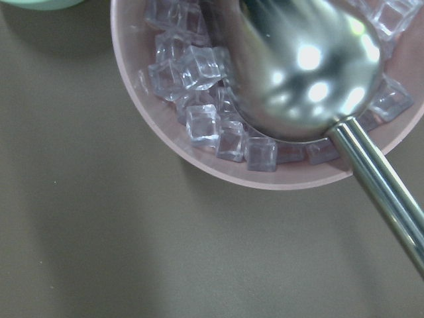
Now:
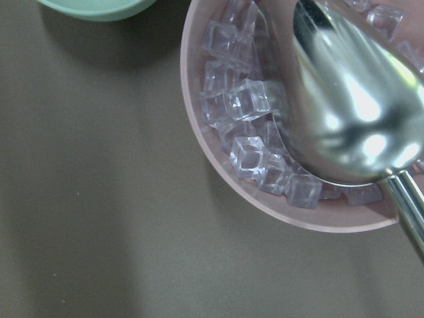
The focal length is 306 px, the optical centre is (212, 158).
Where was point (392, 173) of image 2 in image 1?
[339, 120]
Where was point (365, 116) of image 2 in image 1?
[306, 65]
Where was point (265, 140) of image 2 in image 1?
[218, 107]
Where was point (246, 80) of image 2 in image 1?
[191, 47]
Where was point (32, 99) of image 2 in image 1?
[1, 96]
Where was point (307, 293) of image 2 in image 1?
[293, 264]
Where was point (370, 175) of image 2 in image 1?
[319, 126]
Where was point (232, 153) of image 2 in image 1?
[187, 123]
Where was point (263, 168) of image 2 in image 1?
[217, 135]
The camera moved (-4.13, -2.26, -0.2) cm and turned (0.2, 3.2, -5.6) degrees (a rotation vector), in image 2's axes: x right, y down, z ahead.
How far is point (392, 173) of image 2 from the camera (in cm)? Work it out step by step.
Match in image 1: (339, 120)
Lens distortion: small
Corrected for the turn = (339, 120) rotated by (-0.2, -3.2, 5.6) degrees = (322, 133)
Shift in x = 322 - 392 = -70 px
Pixels from centre = 322 - 212 = 110 px
Depth = (focal length · move right - pixels from centre · move ahead) / shift = (306 · (-4.13) - 110 · (-0.2)) / (-70) = (-1263.78 - (-22)) / (-70) = -1241.78 / (-70) = 17.7 cm
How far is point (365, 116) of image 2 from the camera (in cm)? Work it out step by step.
Match in image 1: (306, 65)
Lens distortion: small
Corrected for the turn = (306, 65) rotated by (-0.2, -3.2, 5.6) degrees = (296, 76)
Shift in x = 296 - 365 = -69 px
Pixels from centre = 296 - 212 = 84 px
Depth = (focal length · move right - pixels from centre · move ahead) / shift = (306 · (-4.13) - 84 · (-0.2)) / (-69) = (-1263.78 - (-16.8)) / (-69) = -1246.98 / (-69) = 18.1 cm
